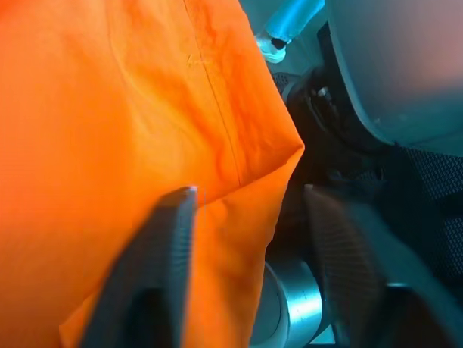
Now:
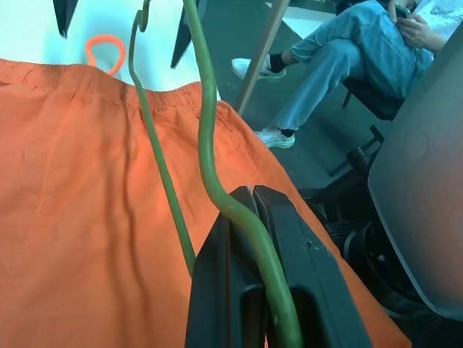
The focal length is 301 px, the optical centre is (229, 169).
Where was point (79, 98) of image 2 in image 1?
out of view
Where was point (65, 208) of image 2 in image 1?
out of view
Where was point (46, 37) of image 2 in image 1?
out of view
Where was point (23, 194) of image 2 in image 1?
out of view
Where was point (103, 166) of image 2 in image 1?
out of view
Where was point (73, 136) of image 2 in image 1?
out of view
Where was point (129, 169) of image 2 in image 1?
out of view
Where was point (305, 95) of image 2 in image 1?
out of view
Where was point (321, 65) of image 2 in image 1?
out of view
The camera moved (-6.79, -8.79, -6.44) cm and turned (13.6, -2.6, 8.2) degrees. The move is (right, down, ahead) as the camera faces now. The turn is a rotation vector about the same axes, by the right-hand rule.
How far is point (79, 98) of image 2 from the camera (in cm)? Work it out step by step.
Match in image 1: out of view, so can't triangulate
Depth ≈ 22.5 cm
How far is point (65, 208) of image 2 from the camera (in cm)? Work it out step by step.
Match in image 1: out of view, so can't triangulate
Depth ≈ 17.0 cm
